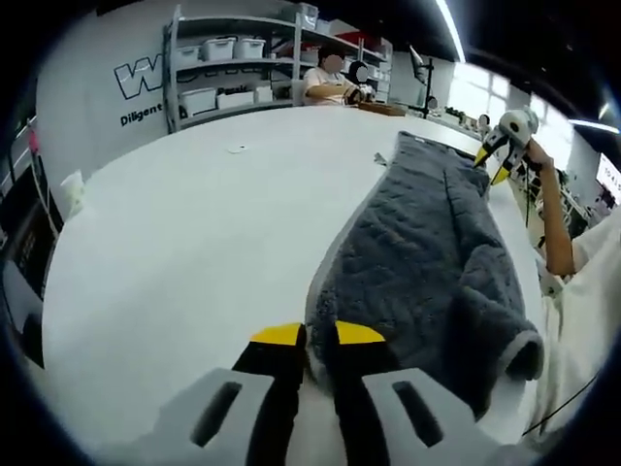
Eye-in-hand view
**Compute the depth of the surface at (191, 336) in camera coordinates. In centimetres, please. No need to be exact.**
11 cm from the camera.

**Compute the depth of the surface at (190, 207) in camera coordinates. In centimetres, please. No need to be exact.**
22 cm from the camera.

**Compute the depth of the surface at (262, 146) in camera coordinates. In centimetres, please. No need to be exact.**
41 cm from the camera.

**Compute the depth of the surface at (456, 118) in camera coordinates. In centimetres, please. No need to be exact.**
254 cm from the camera.

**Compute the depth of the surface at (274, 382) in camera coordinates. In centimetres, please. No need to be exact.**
5 cm from the camera.

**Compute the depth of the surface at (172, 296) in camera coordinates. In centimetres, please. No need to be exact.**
13 cm from the camera.

